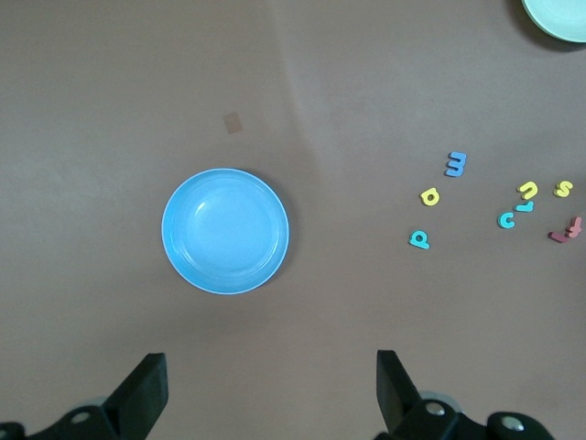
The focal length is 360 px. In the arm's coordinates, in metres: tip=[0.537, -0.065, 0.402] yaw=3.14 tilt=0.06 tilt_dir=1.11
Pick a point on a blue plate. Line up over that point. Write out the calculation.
Blue plate: at (227, 231)
Where the gripper would land: (296, 225)
Gap right in the picture ≈ -0.111 m
Gap up in the picture ≈ -0.007 m
Picture right, in the arm's axes = (cos(yaw), sin(yaw)) = (cos(3.14), sin(3.14)) = (-1.000, 0.002)
Picture up, in the arm's axes = (-sin(yaw), cos(yaw)) = (-0.002, -1.000)
Move = gap right × picture right + gap up × picture up = -0.111 × (-1.000, 0.002) + (-0.007) × (-0.002, -1.000) = (0.111, 0.007) m
New position = tip + move = (0.537, -0.065) + (0.111, 0.007) = (0.648, -0.058) m
Distance to move = √(0.111² + 0.007²) = 0.111 m
Lined up before the move (within 0.02 m)? 0.111 ≥ 0.02, so no
